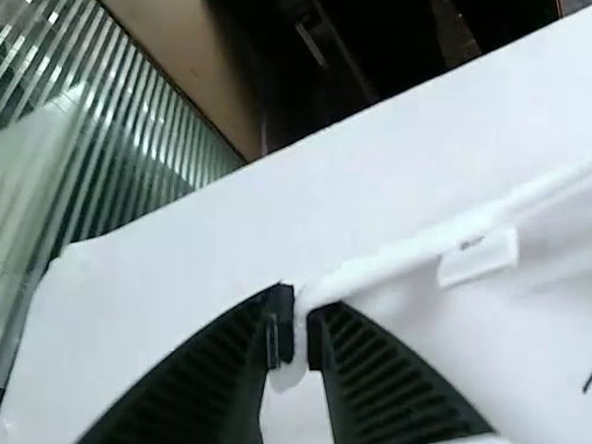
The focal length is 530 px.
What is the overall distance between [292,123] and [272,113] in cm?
8.6

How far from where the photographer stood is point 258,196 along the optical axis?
564mm

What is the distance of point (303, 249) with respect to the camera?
1.579 ft

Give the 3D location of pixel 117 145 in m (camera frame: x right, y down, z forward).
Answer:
(-0.351, -0.151, 1.060)

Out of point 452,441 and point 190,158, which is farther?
point 190,158

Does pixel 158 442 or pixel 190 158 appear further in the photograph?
pixel 190 158

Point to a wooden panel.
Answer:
(150, 21)

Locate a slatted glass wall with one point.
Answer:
(56,115)

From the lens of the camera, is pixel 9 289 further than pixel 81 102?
No

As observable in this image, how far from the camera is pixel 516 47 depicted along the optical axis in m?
0.493

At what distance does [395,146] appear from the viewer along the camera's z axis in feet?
1.641

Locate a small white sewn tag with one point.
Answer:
(478, 258)

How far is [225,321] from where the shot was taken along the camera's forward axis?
0.376ft

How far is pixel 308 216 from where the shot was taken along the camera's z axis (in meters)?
0.504

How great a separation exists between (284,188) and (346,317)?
0.437m

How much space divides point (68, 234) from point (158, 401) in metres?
0.833

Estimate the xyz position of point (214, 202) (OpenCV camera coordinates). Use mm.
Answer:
(-92, -22, 599)

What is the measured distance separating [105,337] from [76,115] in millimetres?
565

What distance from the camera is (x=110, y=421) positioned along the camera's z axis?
8.6cm

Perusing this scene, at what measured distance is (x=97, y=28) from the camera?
3.676 feet
